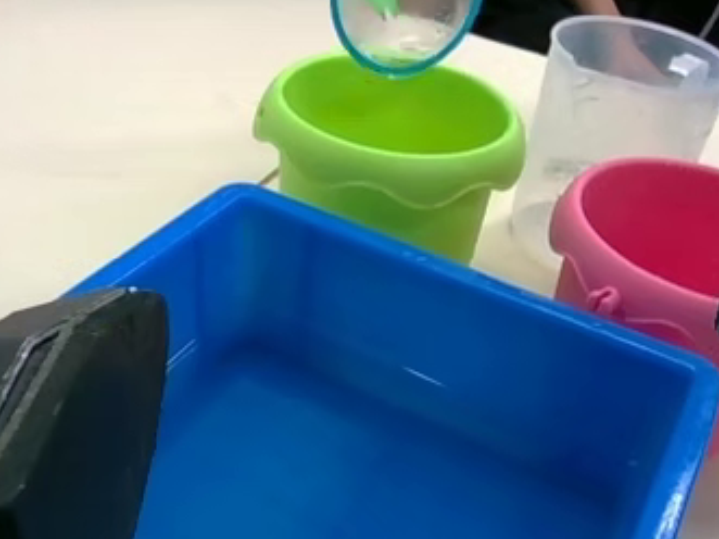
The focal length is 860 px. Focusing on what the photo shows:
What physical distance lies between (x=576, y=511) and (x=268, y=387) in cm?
12.9

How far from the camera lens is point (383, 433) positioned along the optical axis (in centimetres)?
33.3

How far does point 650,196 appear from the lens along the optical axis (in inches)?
14.83

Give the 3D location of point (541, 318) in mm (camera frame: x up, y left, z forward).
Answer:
(-17, -63, 294)

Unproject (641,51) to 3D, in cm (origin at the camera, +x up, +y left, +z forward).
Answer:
(12.1, -15.6, 48.1)

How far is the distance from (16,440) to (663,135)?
41.4 centimetres

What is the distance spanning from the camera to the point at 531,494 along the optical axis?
310 millimetres

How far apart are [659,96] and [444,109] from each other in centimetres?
10.4

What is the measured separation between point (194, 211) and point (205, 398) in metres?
0.072

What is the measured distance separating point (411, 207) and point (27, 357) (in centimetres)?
28.3

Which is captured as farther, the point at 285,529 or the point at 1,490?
the point at 285,529

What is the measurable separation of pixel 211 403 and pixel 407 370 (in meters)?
0.077

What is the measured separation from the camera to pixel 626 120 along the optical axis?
0.426 m

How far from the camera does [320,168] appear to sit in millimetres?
349

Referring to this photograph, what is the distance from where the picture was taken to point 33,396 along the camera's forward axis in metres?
0.066

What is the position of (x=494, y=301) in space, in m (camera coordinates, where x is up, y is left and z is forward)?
(-0.011, -0.047, 0.301)

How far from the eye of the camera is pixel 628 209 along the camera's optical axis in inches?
14.78

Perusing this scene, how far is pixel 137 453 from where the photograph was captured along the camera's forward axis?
85mm

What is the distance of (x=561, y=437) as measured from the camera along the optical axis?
302mm
